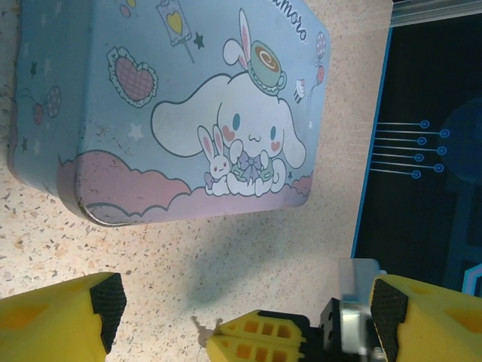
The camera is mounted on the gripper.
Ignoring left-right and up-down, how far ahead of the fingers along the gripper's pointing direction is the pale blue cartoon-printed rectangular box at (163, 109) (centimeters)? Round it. 4 centimeters
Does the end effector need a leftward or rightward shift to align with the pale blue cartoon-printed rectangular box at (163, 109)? left
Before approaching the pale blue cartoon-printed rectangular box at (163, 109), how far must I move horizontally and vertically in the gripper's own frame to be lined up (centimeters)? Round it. 3 centimeters left, 5 centimeters up
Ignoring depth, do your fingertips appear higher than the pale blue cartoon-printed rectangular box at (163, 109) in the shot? no
